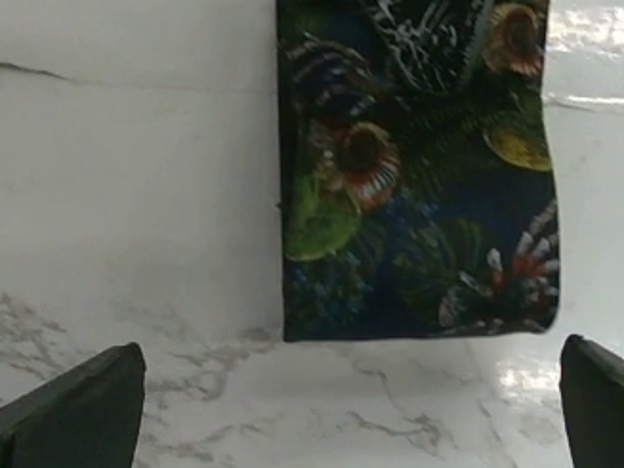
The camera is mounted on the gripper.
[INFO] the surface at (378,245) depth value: 5.7 inches
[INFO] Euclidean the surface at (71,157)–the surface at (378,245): 3.2 inches
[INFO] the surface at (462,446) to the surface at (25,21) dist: 5.8 inches
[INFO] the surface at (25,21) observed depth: 7.1 inches
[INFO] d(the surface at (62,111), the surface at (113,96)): 0.5 inches
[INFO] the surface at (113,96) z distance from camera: 7.2 inches
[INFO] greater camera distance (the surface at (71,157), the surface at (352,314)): The surface at (71,157)
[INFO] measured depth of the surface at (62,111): 7.2 inches
